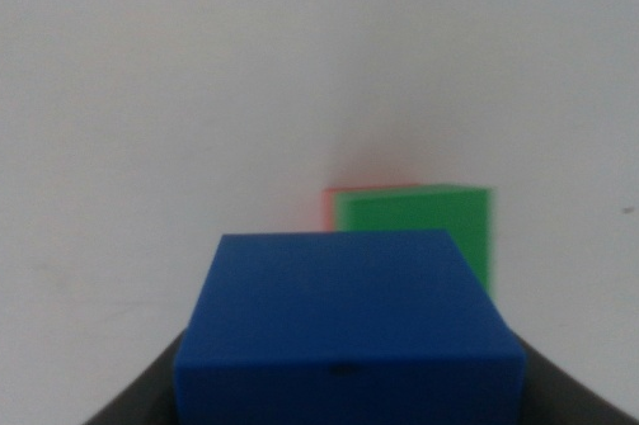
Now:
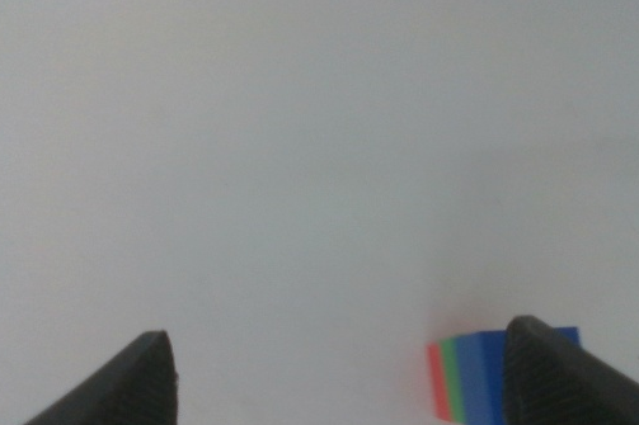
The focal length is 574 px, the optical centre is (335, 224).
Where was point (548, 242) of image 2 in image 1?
[513, 28]
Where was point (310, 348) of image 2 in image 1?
[140, 181]
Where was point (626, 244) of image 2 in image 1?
[628, 34]
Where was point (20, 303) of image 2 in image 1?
out of view
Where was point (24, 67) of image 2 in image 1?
out of view
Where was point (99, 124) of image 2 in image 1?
out of view
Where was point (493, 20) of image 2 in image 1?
out of view
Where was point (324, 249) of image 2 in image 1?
[160, 24]
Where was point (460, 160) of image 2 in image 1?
out of view
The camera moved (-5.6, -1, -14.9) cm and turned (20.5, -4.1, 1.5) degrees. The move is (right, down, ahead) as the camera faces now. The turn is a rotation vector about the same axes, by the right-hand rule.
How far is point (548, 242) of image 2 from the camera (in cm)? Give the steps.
In image 1: (513, 28)
Lens distortion: small
Without the rotation = (513, 28) rotated by (-20.5, 4.1, -1.5) degrees = (546, 234)
Parallax in y = 234 - 242 = -8 px, too small to triangulate
Estimated depth ≈ 45.3 cm
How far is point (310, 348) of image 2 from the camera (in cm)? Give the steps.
In image 1: (140, 181)
Lens distortion: small
Without the rotation = (140, 181) rotated by (-20.5, 4.1, -1.5) degrees = (180, 394)
Parallax in x = 180 - 310 = -130 px
Pixels from centre = 180 - 335 = -155 px
Depth = (focal length · move right - pixels from centre · move ahead) / parallax = (574 · (-5.6) - (-155) · (-14.9)) / (-130) = (-3214.4 - 2309.5) / (-130) = -5523.9 / (-130) = 42.5 cm
